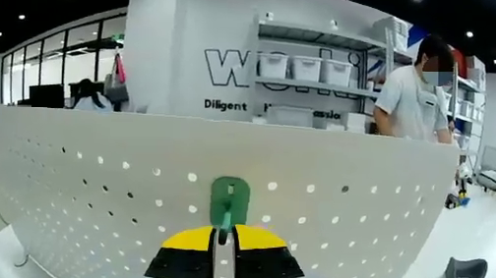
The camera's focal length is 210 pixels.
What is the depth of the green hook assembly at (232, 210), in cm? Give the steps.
Physical span ≈ 2.4 cm
Edges: (210, 209), (246, 211)
Span in pixels = sqrt((246 - 210)^2 + (211 - 209)^2) = 36 px
Depth = focal length * physical span / span in pixels = 210 * 2.4 / 36 = 14.0 cm
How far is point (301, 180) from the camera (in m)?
0.12
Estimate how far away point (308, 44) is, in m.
2.28
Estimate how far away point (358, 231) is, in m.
0.12
